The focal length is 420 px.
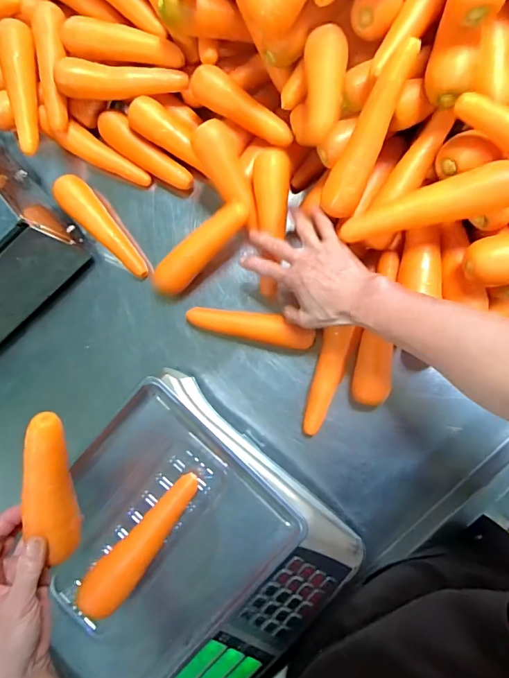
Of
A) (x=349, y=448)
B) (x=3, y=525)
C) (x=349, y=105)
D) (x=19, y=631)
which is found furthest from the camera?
(x=349, y=448)

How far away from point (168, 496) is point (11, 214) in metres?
0.345

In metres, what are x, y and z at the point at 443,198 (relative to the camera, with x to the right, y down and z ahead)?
(0.183, -0.136, 0.408)

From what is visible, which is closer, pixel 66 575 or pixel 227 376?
pixel 66 575

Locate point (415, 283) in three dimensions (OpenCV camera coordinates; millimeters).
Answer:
(177, -60, 461)

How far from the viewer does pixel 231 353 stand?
0.574 meters

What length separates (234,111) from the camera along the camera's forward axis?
0.523 meters

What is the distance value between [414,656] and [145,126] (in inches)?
23.70

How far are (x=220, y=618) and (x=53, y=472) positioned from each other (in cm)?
25.9

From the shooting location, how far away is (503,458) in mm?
510

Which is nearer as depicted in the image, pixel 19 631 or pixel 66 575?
pixel 19 631

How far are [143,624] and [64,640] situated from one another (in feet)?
0.287

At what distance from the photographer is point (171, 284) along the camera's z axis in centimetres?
54.8

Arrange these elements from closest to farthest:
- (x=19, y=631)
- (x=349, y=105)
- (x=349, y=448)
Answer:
1. (x=19, y=631)
2. (x=349, y=105)
3. (x=349, y=448)

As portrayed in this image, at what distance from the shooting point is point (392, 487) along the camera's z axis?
54.0 cm

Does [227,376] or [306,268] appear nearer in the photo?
[306,268]

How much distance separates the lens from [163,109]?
561 mm

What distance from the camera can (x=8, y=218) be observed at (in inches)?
17.65

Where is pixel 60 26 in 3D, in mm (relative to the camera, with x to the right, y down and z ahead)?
(-264, -426, 573)

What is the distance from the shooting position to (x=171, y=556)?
0.469 m

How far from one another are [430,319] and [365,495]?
10.80 inches

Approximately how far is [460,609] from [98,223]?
57.3 cm

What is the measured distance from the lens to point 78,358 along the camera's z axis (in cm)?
61.9
